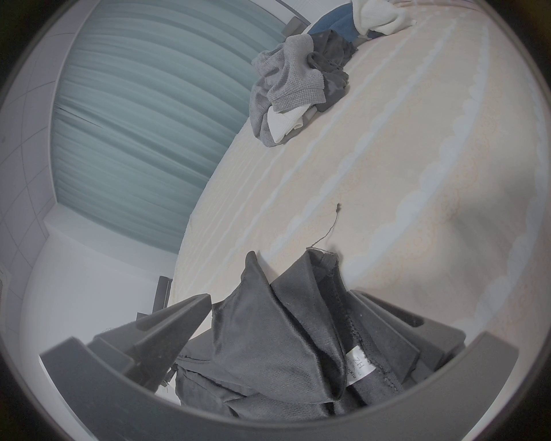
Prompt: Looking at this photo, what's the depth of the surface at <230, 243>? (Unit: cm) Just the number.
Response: 29

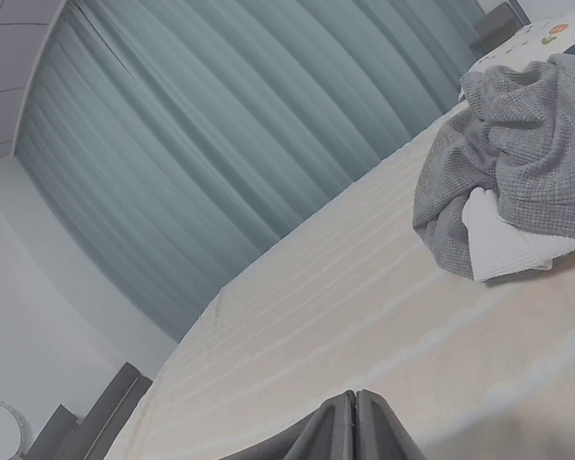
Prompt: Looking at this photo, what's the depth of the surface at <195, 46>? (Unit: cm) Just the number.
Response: 133

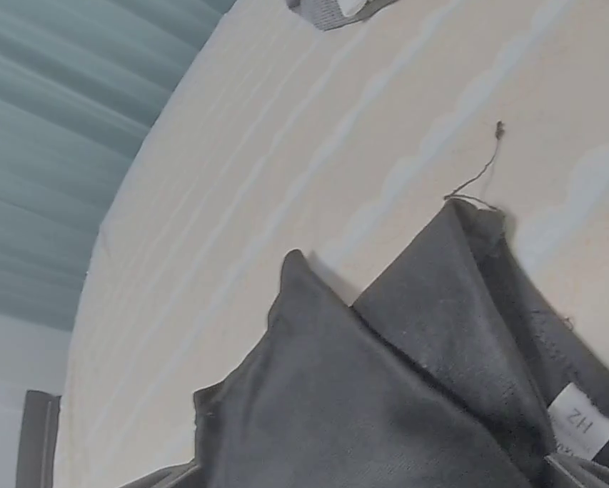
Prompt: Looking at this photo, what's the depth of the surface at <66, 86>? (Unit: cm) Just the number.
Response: 135

